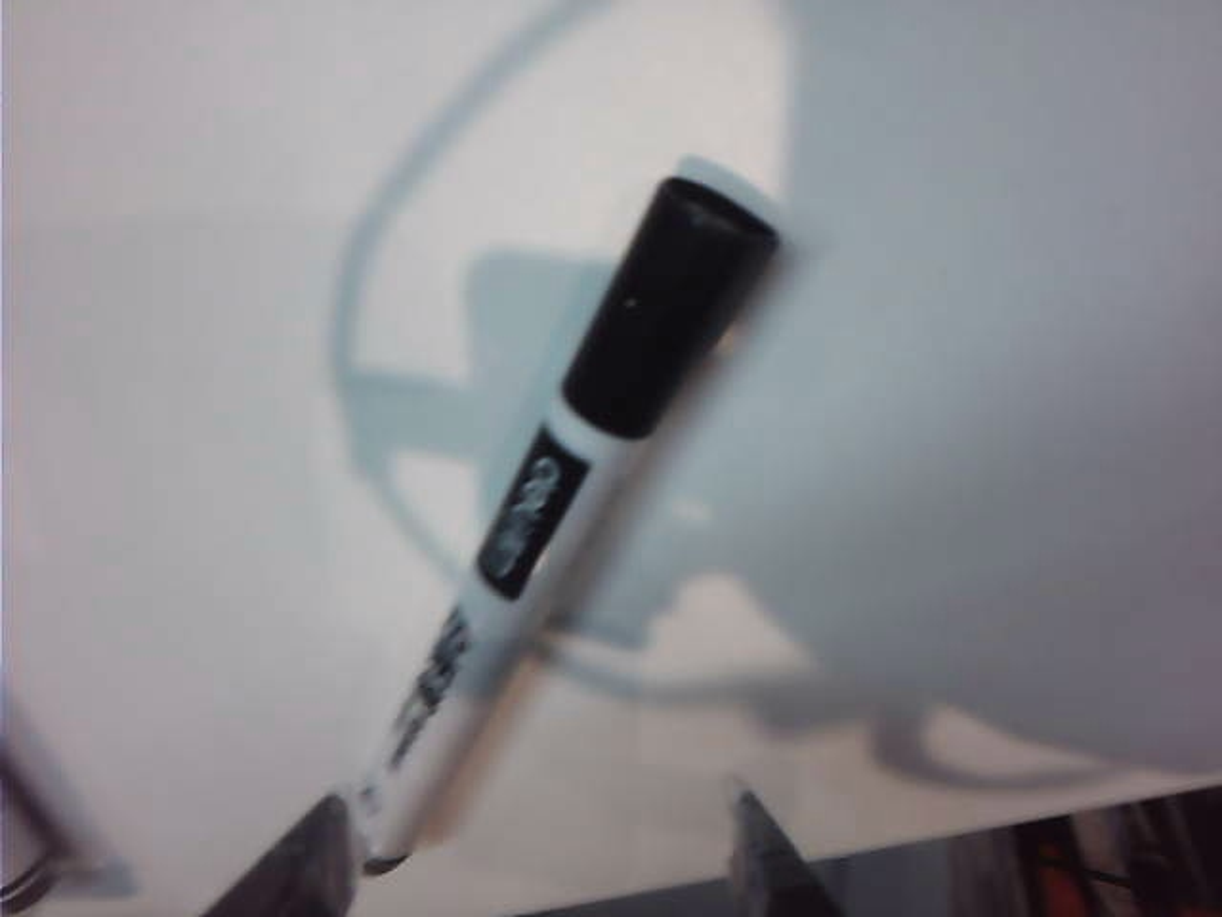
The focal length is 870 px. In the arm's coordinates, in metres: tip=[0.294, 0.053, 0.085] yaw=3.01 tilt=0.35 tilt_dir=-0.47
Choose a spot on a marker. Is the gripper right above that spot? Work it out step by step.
Marker: at (701, 249)
Going straight down, the gripper lands at: (668, 571)
Error right in the image ≈ 0.006 m
Error up in the image ≈ 0.053 m
Image right, in the arm's axes = (cos(yaw), sin(yaw)) = (cos(3.01), sin(3.01)) = (-0.991, 0.131)
Image up, in the arm's axes = (-sin(yaw), cos(yaw)) = (-0.131, -0.991)
Move = error right * image right + error up * image up = 0.006 * (-0.991, 0.131) + 0.053 * (-0.131, -0.991) = (-0.013, -0.052) m
Target = tip + move = (0.294, 0.053) + (-0.013, -0.052) = (0.281, 0.001) m
Distance to move = sqrt((-0.013)^2 + (-0.052)^2) = 0.054 m
Lined up (within 0.02 m)? 0.054 >= 0.02, so no
